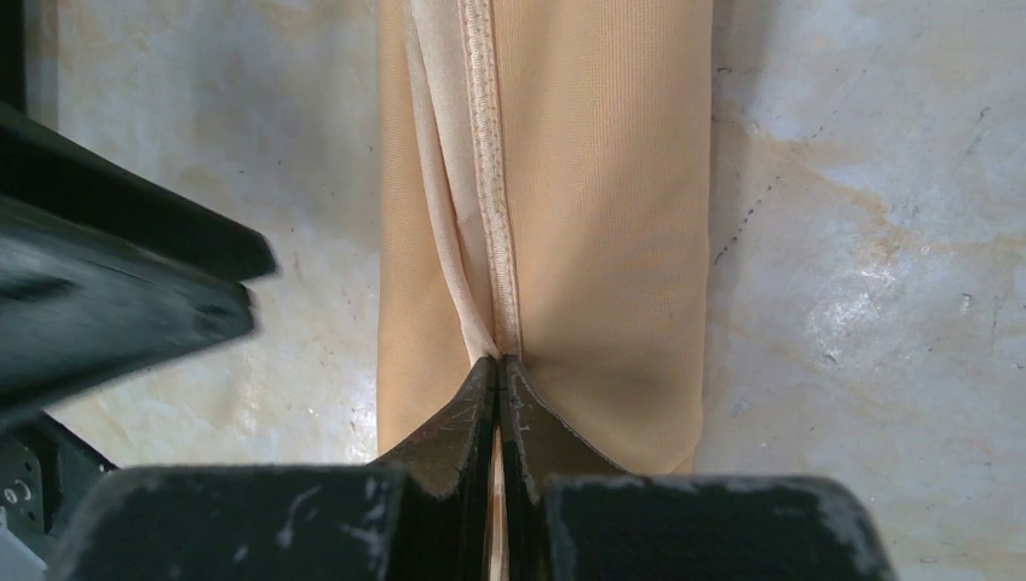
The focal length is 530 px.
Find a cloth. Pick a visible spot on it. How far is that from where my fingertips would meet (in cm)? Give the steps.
Where the fingertips would meet: at (499, 366), depth ~ 14.9 cm
Cloth: at (546, 93), depth ~ 12.7 cm
Forward = object depth - fingertip depth = 12.7 - 14.9 = -2.2 cm
Right of the fingertips ~ 1.2 cm
Down from the fingertips ~ -6.9 cm
Distance = sqrt(forward**2 + right**2 + down**2) = sqrt((-2.2)**2 + 1.2**2 + (-6.9)**2) = 7.3 cm
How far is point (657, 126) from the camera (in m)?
0.12
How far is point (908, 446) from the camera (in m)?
0.12
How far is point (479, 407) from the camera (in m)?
0.10
